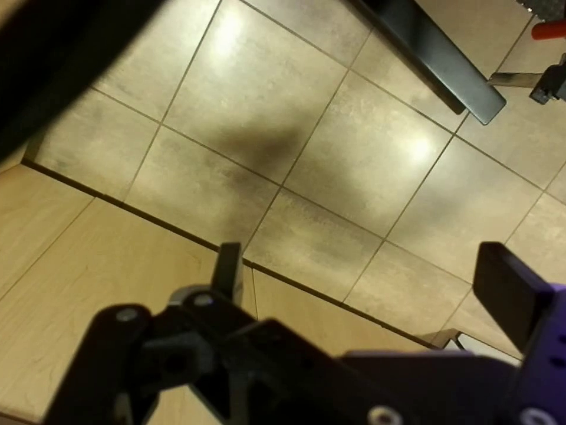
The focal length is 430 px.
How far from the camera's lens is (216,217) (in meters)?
1.197

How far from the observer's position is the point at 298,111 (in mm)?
1128

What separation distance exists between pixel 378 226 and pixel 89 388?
4.018 ft

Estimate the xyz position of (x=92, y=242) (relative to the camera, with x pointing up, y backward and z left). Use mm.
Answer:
(-60, -856, 379)

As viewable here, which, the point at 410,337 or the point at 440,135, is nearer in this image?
the point at 440,135

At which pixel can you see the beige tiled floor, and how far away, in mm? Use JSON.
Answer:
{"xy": [346, 162], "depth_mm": 1191}

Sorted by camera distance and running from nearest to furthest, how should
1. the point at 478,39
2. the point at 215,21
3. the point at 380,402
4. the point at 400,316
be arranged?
the point at 380,402 < the point at 215,21 < the point at 478,39 < the point at 400,316

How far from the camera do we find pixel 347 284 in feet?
4.328

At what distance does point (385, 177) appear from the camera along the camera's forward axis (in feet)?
4.001

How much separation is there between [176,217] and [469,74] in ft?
2.748

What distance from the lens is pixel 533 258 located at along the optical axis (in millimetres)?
1372

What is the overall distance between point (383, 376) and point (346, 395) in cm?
1.8

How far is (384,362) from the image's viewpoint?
0.095 metres

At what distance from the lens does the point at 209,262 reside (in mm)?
1044

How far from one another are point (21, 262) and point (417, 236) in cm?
101.8

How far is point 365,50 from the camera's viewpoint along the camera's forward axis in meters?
1.098

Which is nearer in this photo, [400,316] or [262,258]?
[262,258]

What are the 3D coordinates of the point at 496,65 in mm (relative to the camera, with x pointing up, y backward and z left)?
(390, -1152, -565)
